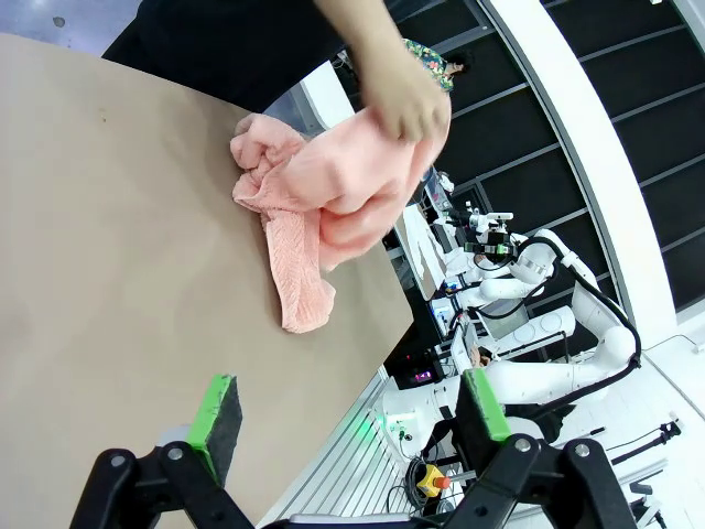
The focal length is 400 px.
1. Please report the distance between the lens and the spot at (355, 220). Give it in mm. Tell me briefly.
From the lens, the spot at (355, 220) is about 643 mm away.
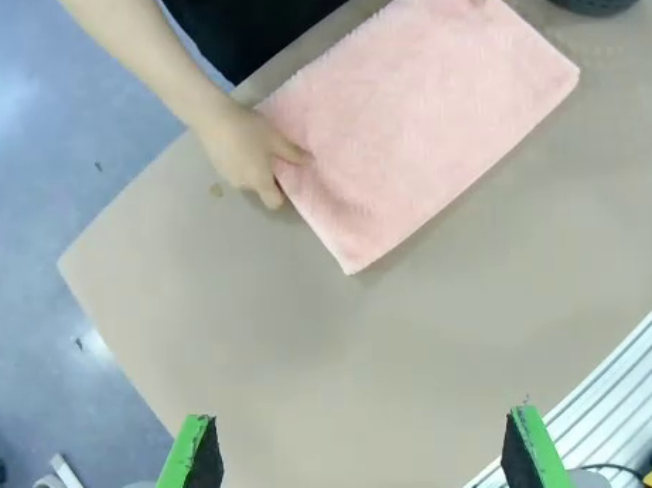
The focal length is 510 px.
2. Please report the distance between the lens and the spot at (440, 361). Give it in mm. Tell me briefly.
From the lens, the spot at (440, 361) is about 603 mm away.
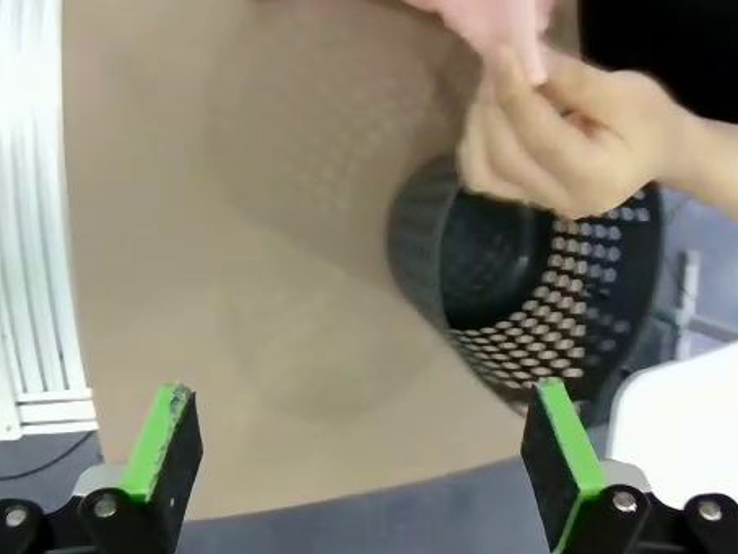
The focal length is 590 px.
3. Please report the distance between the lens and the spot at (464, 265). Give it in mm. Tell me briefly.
From the lens, the spot at (464, 265) is about 670 mm away.
